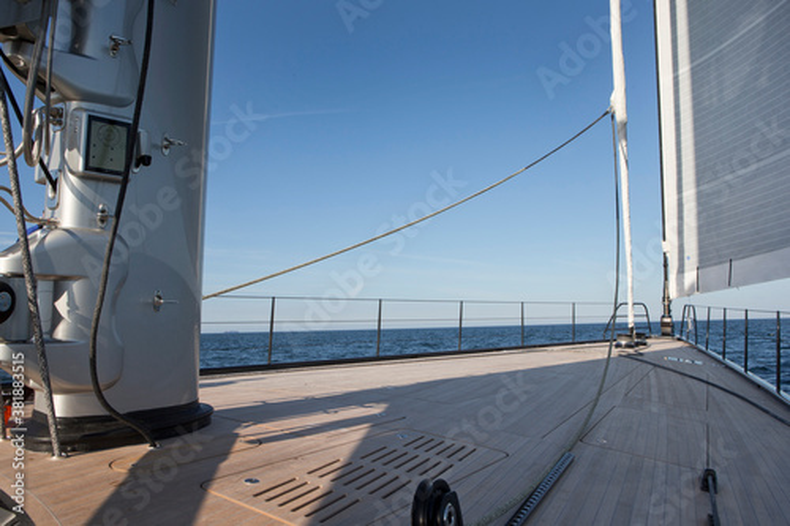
- the deck hatch at (353,477) distance to camera (meters): 2.1
- the mast base at (114,428) depth value (meters): 2.4
- the mast base at (114,428) span (meters): 0.8
